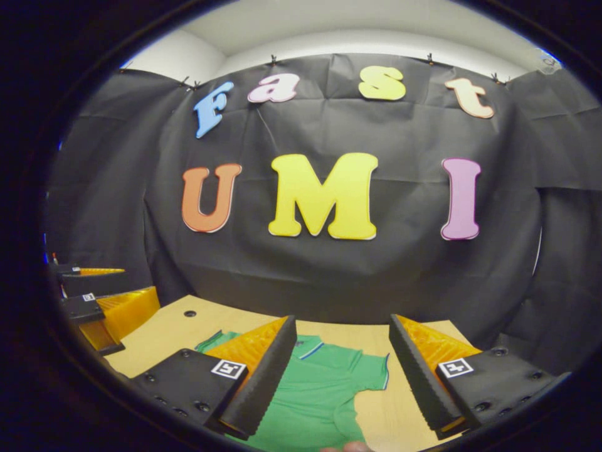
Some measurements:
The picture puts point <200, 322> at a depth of 59.1 centimetres.
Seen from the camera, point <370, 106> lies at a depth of 62.7 centimetres.
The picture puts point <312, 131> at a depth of 66.7 centimetres.
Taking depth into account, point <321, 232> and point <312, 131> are 41.9 centimetres apart.
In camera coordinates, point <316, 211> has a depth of 64.1 centimetres.
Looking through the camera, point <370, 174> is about 60.2 centimetres away.
